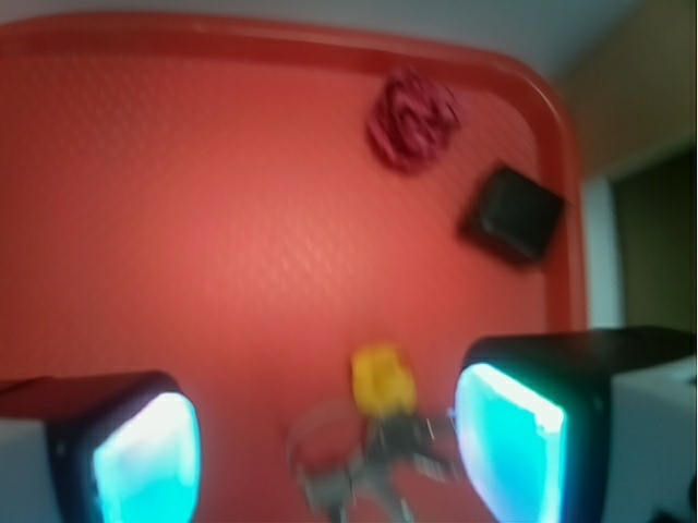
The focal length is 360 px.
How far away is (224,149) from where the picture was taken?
0.653ft

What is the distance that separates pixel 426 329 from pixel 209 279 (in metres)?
0.12

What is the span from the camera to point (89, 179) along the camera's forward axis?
0.617ft

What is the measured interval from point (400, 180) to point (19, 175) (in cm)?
21.4

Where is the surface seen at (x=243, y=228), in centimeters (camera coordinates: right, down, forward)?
(-4.7, -2.1, 19.5)

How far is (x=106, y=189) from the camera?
189 mm

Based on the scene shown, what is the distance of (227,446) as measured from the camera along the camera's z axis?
179 mm

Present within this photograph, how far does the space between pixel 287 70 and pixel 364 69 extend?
0.05 m

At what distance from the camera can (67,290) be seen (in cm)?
17.9

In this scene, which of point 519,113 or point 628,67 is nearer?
point 628,67

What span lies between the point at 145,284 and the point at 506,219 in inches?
7.55

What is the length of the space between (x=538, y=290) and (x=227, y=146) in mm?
199

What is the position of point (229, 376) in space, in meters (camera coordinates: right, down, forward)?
(-0.052, 0.056, 0.184)

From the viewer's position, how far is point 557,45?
0.20m

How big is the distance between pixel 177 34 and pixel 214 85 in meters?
0.03

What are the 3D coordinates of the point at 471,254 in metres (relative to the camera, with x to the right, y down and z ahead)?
(0.081, -0.007, 0.208)

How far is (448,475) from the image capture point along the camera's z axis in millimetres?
189

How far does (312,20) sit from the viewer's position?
197 millimetres

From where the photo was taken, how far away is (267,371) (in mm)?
186
